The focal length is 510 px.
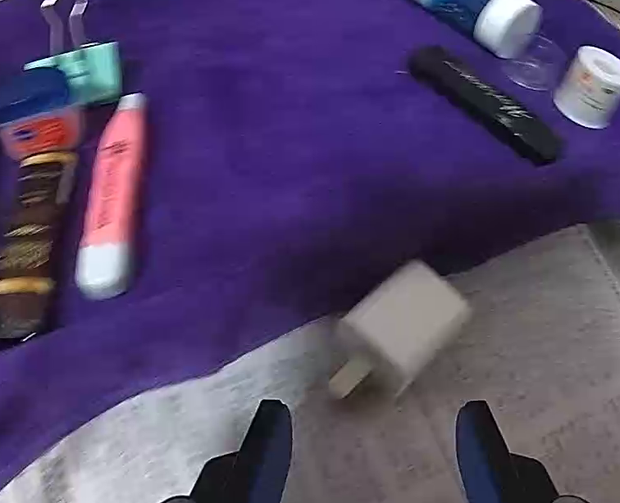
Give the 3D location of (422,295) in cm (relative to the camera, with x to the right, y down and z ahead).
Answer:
(3.1, 1.2, 13.7)

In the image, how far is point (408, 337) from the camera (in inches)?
5.17

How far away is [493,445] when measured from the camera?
0.092 metres

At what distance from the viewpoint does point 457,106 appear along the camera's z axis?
21.0 centimetres

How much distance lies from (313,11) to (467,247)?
165 millimetres

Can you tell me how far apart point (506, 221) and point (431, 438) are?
0.073 m

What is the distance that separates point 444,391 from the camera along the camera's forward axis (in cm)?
14.9

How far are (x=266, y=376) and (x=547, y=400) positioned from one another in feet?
0.302

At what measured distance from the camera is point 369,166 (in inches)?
7.49

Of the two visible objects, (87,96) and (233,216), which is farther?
(87,96)

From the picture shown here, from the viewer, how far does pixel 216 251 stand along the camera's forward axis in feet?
0.550

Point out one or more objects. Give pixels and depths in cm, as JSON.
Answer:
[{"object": "blue-capped tin", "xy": [38, 123], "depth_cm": 17.0}, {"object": "small white jar", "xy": [592, 84], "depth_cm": 19.7}, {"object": "binder clip", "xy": [76, 56], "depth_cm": 19.5}, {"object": "pink marker", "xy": [111, 202], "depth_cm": 16.2}, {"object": "square white charger", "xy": [402, 341], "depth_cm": 13.1}, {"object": "dark tube", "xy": [25, 240], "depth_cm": 15.6}]

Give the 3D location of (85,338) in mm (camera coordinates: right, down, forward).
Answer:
(-57, 21, 116)

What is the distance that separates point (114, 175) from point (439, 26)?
0.184 meters

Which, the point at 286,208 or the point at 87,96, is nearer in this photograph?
the point at 286,208

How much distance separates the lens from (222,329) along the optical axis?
0.131 meters

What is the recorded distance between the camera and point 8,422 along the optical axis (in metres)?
0.117

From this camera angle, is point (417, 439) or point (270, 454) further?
point (417, 439)
